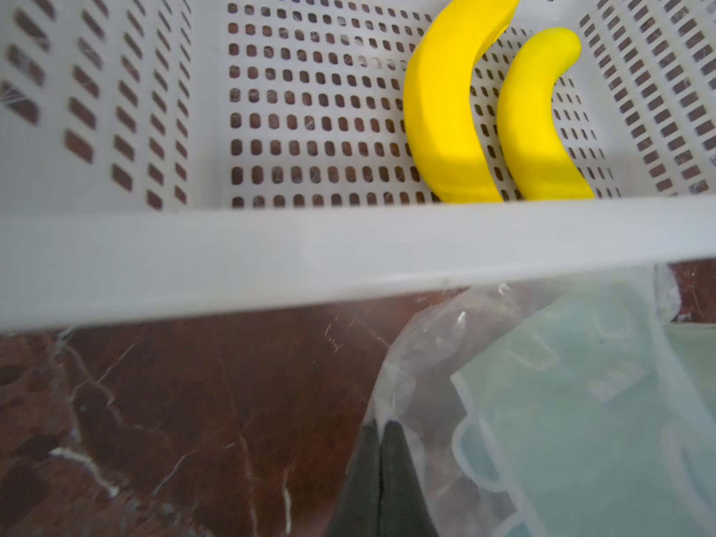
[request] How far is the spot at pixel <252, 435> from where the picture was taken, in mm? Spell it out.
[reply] One hundred twenty-seven millimetres
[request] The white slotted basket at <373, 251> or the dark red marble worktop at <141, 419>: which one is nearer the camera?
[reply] The white slotted basket
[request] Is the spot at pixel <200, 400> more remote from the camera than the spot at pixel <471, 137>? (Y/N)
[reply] N
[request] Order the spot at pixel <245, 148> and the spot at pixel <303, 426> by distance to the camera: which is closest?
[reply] The spot at pixel <303, 426>
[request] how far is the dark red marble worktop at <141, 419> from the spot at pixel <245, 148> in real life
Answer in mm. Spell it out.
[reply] One hundred twenty-one millimetres
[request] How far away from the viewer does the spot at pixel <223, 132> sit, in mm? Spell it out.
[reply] One hundred sixty millimetres
